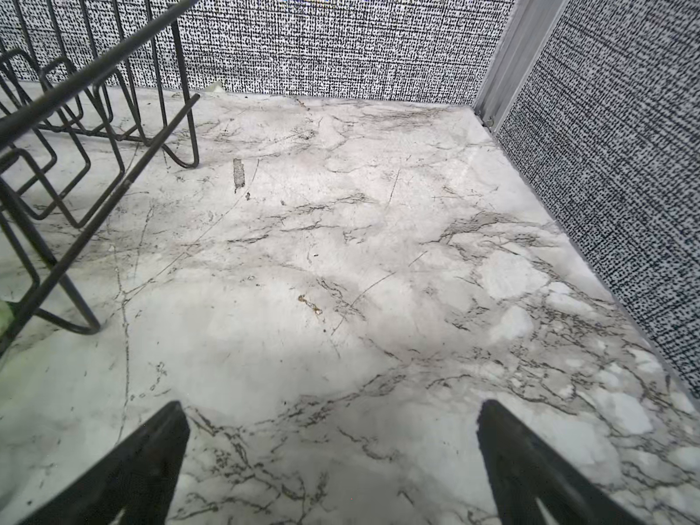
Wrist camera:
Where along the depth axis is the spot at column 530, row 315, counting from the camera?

21.8 cm, roughly.

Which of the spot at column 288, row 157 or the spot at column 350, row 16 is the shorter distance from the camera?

The closer one is the spot at column 288, row 157.

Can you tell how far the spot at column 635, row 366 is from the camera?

20.6 cm from the camera.

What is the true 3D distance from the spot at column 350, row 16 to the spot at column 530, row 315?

Close to 36.4 cm.

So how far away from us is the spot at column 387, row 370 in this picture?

About 17.8 cm.

